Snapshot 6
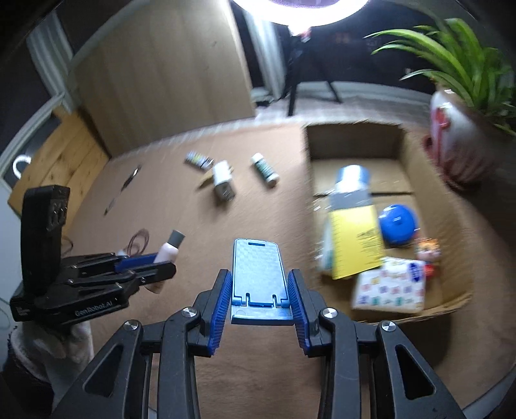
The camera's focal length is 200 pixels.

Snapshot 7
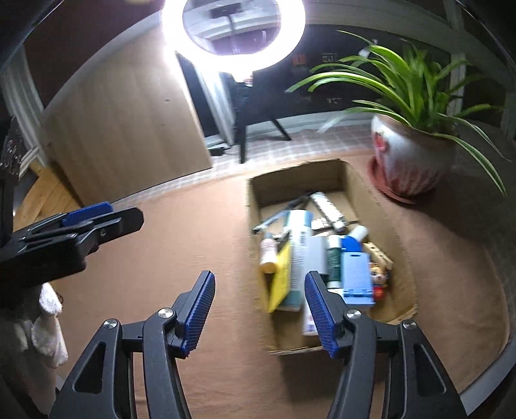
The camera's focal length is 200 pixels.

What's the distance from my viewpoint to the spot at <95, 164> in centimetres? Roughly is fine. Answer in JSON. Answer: {"result_cm": 45}
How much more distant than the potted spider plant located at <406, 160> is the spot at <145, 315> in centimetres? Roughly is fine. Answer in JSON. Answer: {"result_cm": 5}
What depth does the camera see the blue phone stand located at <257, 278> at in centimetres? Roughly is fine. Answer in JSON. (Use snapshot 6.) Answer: {"result_cm": 12}
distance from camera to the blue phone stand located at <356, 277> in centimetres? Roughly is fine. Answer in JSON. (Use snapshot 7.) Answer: {"result_cm": 21}
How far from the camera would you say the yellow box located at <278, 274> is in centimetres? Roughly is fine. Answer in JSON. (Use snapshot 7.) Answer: {"result_cm": 23}
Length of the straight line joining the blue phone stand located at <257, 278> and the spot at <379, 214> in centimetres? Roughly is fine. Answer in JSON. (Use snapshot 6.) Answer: {"result_cm": 19}
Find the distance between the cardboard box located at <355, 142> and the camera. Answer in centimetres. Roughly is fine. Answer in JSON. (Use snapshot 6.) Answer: {"result_cm": 26}
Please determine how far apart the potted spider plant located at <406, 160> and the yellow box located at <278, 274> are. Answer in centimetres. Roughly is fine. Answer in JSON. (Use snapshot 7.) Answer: {"result_cm": 24}
